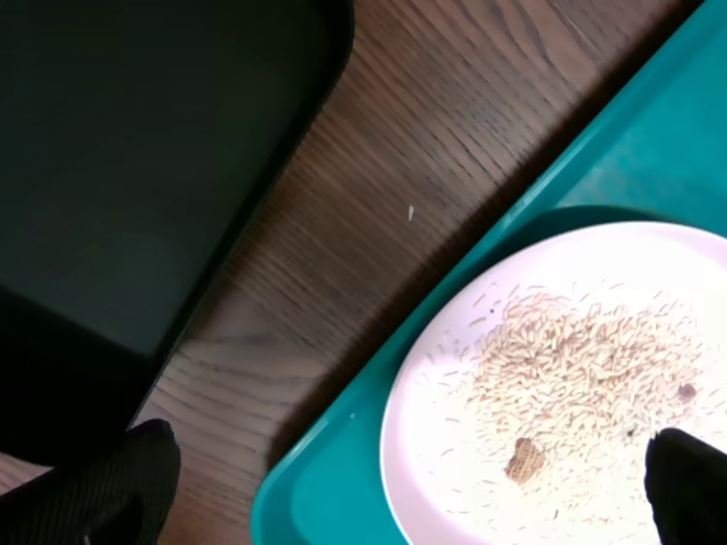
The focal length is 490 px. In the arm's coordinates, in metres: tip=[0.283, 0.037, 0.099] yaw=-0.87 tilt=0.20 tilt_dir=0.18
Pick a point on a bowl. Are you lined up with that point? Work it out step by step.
Bowl: pixel (658, 258)
Going straight down, the gripper lands at: (386, 282)
Error right in the image ≈ 0.106 m
Error up in the image ≈ 0.011 m
Image right, in the arm's axes = (cos(yaw), sin(yaw)) = (cos(-0.87), sin(-0.87)) = (0.645, -0.764)
Image up, in the arm's axes = (-sin(yaw), cos(yaw)) = (0.764, 0.645)
Move = error right × image right + error up × image up = 0.106 × (0.645, -0.764) + 0.011 × (0.764, 0.645) = (0.077, -0.074) m
Goal = tip + move = (0.283, 0.037) + (0.077, -0.074) = (0.360, -0.037) m
Distance to move = √(0.077² + (-0.074)²) = 0.107 m
Lined up (within 0.02 m)? 0.107 ≥ 0.02, so no
